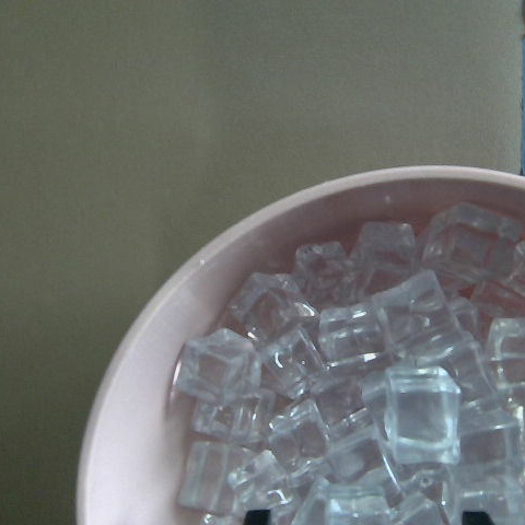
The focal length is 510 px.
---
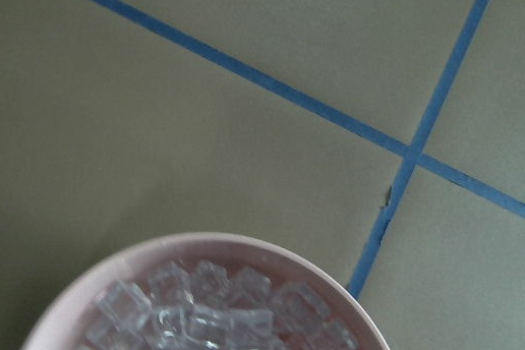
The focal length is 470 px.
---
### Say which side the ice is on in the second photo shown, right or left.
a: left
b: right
a

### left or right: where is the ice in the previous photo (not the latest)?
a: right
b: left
a

